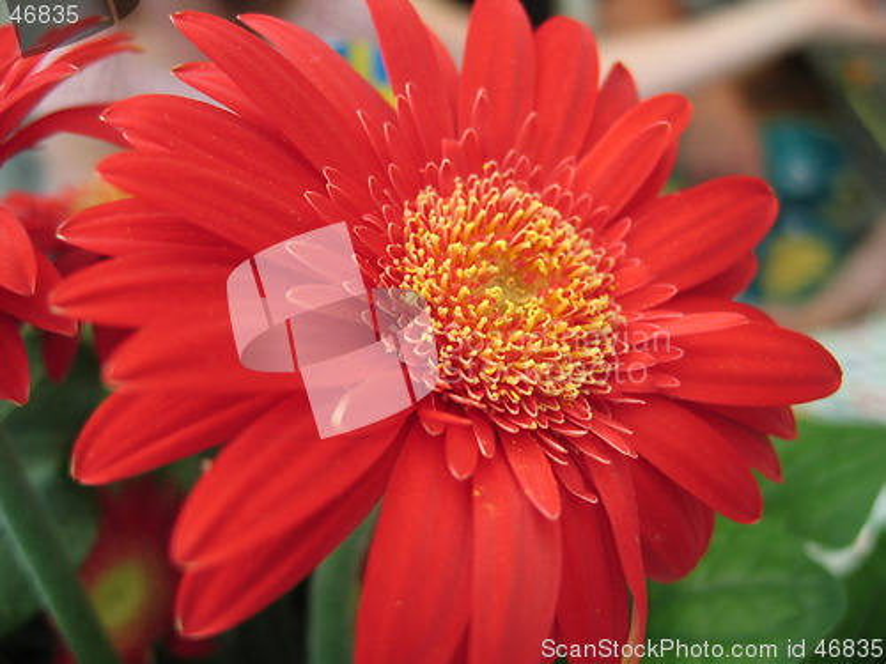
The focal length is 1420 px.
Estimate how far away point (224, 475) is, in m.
0.140
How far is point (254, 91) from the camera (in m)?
0.159
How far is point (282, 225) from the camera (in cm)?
15.7
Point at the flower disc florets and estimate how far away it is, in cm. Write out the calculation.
Position in the image: (509, 294)
Edge pixels: (433, 188), (575, 397)
Span in pixels = sqrt((575 - 433)^2 + (397 - 188)^2) = 253 px
True span ≈ 3.2 cm
Depth = focal length * true span / span in pixels = 1420 * 3.2 / 253 = 18.0 cm
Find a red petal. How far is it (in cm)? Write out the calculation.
Position in the image: (273, 482)
Edge pixels: (170, 544), (399, 418)
Span in pixels = sqrt((399 - 170)^2 + (544 - 418)^2) = 261 px
True span ≈ 2.6 cm
Depth = focal length * true span / span in pixels = 1420 * 2.6 / 261 = 14.1 cm
